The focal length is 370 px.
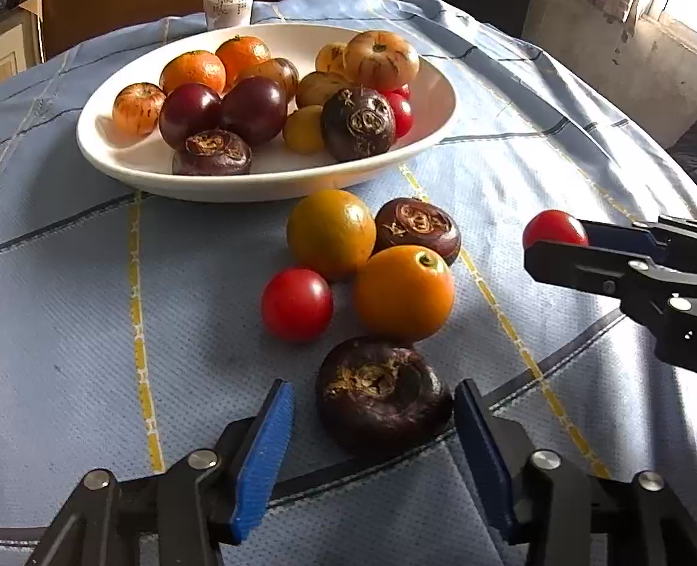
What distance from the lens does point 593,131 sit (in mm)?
300

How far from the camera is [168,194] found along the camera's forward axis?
0.16m

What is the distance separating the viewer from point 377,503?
112 mm

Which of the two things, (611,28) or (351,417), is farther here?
(611,28)

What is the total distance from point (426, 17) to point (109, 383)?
2.052 feet

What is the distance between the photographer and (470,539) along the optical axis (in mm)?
104

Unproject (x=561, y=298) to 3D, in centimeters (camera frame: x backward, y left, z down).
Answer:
(-17.4, -11.2, 0.8)

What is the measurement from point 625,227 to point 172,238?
217 mm

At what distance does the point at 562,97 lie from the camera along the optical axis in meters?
0.34

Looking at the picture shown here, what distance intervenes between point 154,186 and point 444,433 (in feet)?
0.52

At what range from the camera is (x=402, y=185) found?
0.21m

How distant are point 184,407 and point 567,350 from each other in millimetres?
171

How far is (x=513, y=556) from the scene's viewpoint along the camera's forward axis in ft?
0.32

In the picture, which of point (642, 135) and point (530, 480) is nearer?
point (530, 480)

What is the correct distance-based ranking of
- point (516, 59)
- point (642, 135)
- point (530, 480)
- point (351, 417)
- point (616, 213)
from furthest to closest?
point (516, 59) > point (642, 135) > point (616, 213) > point (351, 417) > point (530, 480)

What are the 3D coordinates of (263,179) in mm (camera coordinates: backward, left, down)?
(-144, 34, -42)

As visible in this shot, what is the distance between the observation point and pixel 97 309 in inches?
5.67

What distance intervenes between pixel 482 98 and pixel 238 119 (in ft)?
0.80

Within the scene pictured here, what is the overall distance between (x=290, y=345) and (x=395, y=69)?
6.35 inches

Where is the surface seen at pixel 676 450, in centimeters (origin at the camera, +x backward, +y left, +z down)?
(-11.5, -15.9, 8.1)

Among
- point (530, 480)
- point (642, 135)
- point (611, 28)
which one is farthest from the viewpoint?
point (611, 28)

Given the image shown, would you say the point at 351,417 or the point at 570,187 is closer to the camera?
the point at 351,417

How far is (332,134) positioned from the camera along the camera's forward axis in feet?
0.58
